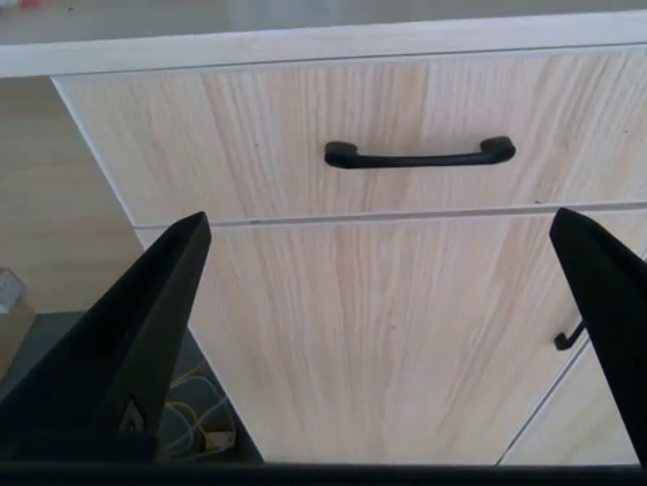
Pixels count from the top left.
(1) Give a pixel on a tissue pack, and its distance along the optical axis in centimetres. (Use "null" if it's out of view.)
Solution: null
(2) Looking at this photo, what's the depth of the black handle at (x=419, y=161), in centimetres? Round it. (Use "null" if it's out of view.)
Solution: 33 cm
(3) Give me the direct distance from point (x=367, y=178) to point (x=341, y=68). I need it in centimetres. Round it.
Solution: 10 cm
